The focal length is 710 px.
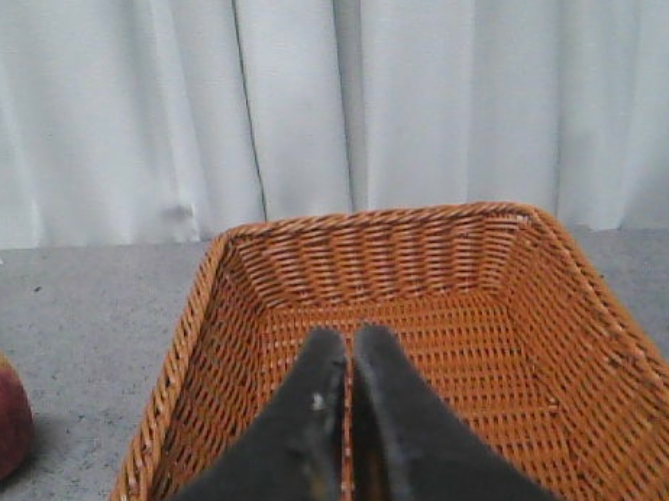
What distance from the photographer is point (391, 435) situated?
80 millimetres

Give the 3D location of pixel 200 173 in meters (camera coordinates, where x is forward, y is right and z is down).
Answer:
(0.634, -0.119, -0.069)

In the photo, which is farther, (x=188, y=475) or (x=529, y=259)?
(x=529, y=259)

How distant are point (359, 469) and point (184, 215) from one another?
0.586 m

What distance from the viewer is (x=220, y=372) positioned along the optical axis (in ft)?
1.326

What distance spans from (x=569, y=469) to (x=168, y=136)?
43.6 cm

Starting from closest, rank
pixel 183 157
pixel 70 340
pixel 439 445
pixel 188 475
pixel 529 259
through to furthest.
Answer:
1. pixel 439 445
2. pixel 188 475
3. pixel 529 259
4. pixel 70 340
5. pixel 183 157

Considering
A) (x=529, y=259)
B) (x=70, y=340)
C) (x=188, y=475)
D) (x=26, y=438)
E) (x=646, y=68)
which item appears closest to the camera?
(x=188, y=475)

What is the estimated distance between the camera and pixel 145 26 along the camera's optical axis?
592 millimetres

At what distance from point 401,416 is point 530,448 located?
31.4cm

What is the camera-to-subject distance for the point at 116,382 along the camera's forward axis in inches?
18.63

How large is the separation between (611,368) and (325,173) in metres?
0.329

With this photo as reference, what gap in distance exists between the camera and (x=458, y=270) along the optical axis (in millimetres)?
522

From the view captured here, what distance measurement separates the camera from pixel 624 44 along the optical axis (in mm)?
576

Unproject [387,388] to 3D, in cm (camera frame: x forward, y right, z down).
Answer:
(9.1, 0.7, 1.7)

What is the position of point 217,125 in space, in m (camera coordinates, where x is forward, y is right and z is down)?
(0.611, -0.100, -0.108)

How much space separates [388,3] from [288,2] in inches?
3.14

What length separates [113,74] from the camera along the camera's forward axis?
603mm

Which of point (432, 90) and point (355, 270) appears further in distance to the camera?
point (432, 90)

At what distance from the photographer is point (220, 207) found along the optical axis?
0.650 meters

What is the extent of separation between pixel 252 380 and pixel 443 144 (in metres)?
0.285

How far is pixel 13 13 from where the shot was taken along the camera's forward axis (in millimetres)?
585

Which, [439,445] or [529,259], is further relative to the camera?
[529,259]
